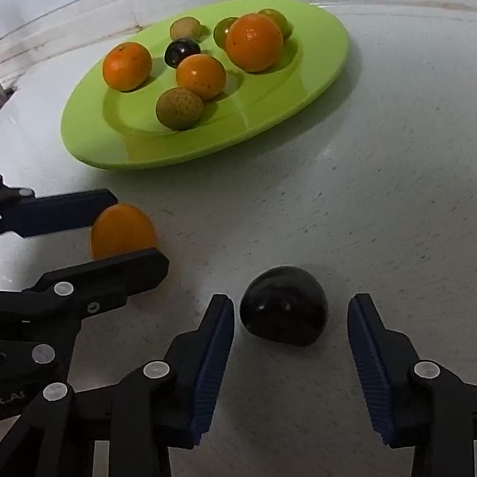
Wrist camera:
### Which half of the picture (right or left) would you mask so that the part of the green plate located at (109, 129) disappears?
left

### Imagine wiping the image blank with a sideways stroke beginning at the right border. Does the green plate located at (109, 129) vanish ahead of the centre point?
no

